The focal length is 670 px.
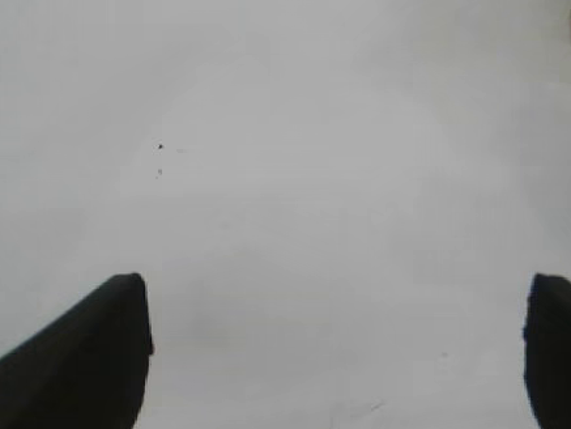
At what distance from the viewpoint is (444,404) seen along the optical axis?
1.045ft

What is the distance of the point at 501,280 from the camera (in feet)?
1.139

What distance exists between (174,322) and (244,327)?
37mm

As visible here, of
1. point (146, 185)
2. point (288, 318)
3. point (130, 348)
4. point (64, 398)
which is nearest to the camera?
point (64, 398)

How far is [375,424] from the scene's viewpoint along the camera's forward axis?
0.318 meters

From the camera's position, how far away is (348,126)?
16.42 inches

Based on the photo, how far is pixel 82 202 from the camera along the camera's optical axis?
406 millimetres

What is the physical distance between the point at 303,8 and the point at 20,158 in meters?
0.215

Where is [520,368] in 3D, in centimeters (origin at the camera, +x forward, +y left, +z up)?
(32.1, -11.2, -7.3)

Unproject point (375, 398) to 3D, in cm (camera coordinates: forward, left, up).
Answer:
(32.5, -4.3, -8.7)

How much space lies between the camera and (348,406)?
1.064ft

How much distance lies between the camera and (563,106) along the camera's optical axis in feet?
1.339

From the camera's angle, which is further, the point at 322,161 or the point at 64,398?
the point at 322,161

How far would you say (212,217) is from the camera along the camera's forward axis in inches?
15.39

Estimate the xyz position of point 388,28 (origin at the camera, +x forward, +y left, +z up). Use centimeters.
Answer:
(46.1, -7.2, 13.0)

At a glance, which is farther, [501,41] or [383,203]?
[501,41]

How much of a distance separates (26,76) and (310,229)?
9.06 inches

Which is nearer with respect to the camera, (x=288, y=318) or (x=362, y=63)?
(x=288, y=318)

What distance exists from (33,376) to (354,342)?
0.263 m

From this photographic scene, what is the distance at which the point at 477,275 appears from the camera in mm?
351

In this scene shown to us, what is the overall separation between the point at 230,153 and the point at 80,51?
0.145 meters

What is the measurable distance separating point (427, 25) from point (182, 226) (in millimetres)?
221

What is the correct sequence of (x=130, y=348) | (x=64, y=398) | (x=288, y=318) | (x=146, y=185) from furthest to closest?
(x=146, y=185) → (x=288, y=318) → (x=130, y=348) → (x=64, y=398)
